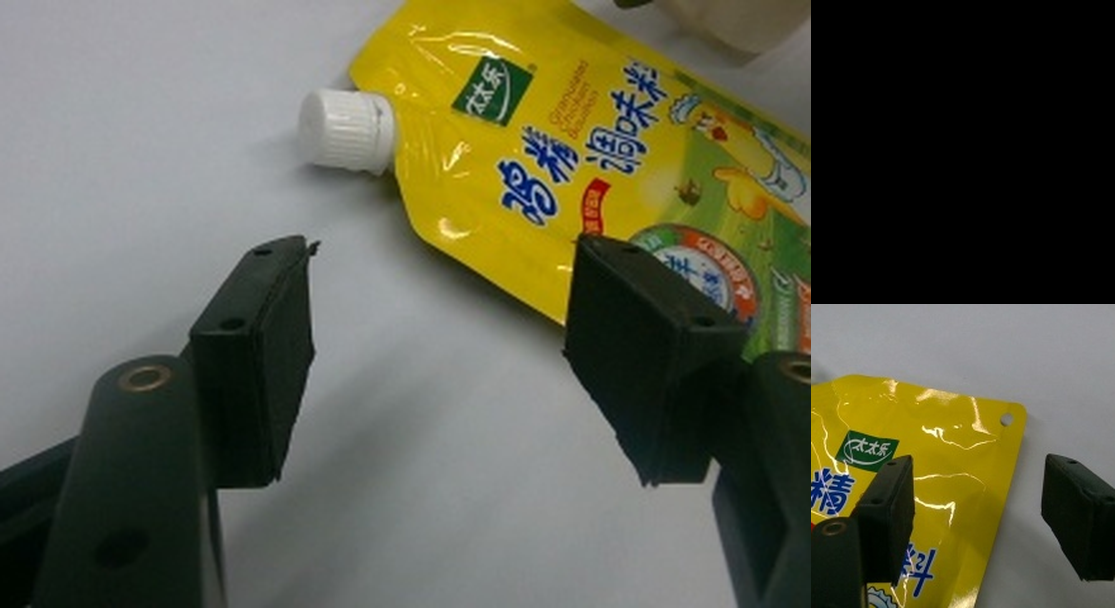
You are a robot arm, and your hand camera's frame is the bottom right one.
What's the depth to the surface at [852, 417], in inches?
It's about 5.9 inches away.
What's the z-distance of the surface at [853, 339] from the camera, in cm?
About 17.9 centimetres.
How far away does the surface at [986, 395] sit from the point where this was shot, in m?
Its depth is about 0.160 metres.
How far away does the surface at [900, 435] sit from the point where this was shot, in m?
About 0.144 metres from the camera.
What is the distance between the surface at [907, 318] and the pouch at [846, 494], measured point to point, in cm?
About 12.1 centimetres, straight-line.
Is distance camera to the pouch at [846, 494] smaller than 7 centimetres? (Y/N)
N
